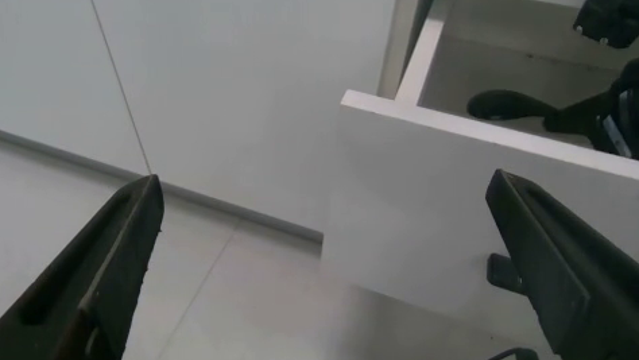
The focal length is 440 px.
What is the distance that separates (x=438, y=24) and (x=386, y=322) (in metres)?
0.456

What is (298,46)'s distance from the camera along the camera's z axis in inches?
19.72

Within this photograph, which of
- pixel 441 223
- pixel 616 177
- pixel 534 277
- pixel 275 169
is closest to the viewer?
pixel 534 277

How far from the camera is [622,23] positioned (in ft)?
1.090

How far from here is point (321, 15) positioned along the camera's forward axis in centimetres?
46.8

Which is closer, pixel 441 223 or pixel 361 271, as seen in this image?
pixel 441 223

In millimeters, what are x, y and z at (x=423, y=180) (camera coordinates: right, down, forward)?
(69, 0, 307)

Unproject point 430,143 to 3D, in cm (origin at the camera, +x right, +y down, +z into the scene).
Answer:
(6.8, -2.3, 28.5)

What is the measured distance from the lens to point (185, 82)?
1.928 feet

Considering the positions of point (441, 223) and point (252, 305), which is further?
point (252, 305)

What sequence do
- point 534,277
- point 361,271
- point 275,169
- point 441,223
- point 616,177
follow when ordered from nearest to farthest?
point 534,277 → point 616,177 → point 441,223 → point 361,271 → point 275,169

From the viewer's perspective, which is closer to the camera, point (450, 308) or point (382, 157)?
point (382, 157)

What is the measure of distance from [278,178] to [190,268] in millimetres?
245

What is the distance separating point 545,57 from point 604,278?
0.484 meters

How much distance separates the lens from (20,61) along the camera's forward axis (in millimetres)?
662

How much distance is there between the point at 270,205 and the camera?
2.312 ft

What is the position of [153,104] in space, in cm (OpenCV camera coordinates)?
(-24.3, -10.9, 63.6)

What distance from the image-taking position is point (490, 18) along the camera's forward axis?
1.625ft

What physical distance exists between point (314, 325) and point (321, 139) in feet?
0.999

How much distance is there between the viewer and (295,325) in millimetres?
693

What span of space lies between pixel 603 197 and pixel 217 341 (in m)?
0.571

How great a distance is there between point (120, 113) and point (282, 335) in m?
0.425

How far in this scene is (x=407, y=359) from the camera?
0.665 m
